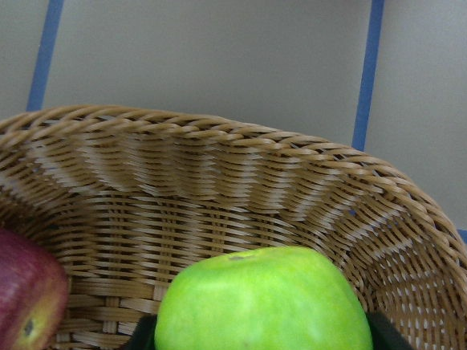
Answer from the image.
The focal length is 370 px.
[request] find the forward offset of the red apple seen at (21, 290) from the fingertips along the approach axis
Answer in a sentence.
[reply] The red apple seen at (21, 290) lies ahead of the gripper tips, along the gripper axis, by 21 millimetres.
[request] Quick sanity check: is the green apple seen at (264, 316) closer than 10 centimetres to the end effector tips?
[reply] Yes
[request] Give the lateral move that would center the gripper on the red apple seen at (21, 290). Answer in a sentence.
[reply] The horizontal offset in the image from the tool tip to the red apple seen at (21, 290) is 115 millimetres left.
